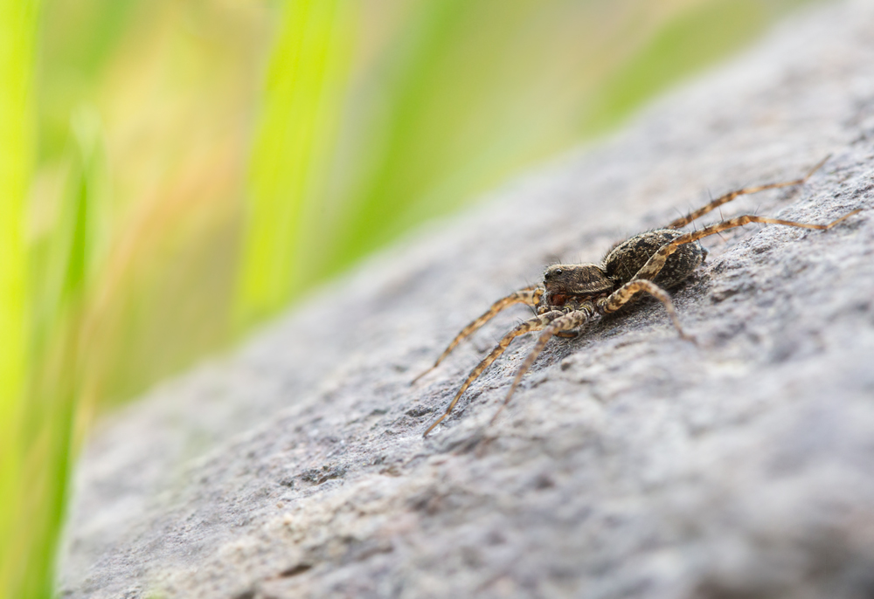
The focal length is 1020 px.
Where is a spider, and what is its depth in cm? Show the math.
Position in the image: (609, 285)
Endpoints: (410, 383), (826, 160)
Size in pixels = √((826 - 410)² + (383 - 160)²) = 472 px
Physical size ≈ 1.9 cm
Distance from the camera = focal length · physical size / size in pixels = 1020 · 1.9 / 472 = 4.1 cm
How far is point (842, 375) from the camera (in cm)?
2.9
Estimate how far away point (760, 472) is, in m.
0.027
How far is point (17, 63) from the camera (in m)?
0.042
